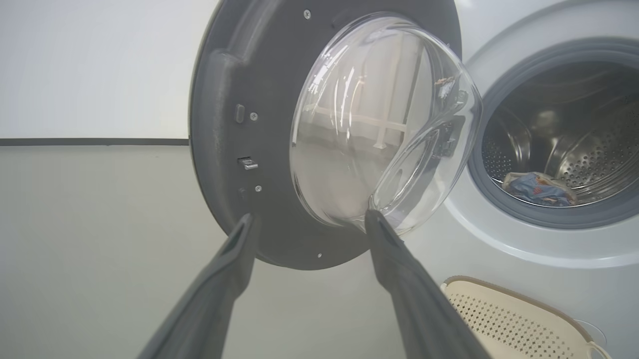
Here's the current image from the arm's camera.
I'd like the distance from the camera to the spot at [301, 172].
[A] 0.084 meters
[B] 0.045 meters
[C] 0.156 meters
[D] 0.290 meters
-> [D] 0.290 meters
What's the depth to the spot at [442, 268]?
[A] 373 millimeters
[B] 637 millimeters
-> [B] 637 millimeters
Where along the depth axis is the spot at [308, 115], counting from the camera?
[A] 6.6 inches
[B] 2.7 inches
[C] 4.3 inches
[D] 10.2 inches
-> [D] 10.2 inches
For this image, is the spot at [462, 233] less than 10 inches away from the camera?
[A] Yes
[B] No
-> [B] No
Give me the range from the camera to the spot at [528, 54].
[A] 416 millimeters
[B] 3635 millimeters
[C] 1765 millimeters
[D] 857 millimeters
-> [A] 416 millimeters
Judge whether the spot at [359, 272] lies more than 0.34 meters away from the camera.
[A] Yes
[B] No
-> [A] Yes
